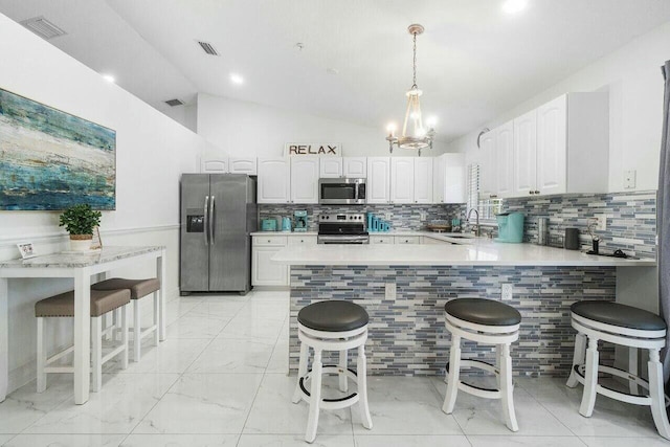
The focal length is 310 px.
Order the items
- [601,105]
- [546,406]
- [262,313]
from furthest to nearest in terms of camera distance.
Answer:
[262,313] → [601,105] → [546,406]

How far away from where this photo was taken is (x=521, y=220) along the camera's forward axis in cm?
330

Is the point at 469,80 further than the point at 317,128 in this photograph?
No

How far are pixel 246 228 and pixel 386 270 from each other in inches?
112

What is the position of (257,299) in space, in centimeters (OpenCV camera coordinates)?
(-110, 108, 444)

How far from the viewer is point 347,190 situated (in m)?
5.04

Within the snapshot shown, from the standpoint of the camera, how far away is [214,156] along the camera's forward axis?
5336 millimetres

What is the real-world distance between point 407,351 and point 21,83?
10.8 ft

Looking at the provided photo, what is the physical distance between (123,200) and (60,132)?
945 millimetres

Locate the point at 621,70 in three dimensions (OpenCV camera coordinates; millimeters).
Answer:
(2095, -1119, 2299)

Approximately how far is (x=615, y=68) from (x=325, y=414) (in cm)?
320

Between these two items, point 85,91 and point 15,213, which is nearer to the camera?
point 15,213

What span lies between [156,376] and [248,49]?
337 cm

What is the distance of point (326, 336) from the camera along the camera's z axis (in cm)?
169

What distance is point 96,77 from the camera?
2.87m

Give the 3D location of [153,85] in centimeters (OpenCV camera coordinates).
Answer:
(-289, -220, 499)

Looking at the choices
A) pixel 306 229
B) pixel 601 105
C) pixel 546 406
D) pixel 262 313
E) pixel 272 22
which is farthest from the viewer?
pixel 306 229

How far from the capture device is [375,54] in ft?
10.2

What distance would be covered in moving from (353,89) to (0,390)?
4.21m

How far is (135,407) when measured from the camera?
76.9 inches

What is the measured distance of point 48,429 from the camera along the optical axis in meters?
1.73

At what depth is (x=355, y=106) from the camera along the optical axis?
4.71 m

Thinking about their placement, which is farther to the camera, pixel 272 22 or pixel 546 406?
pixel 272 22
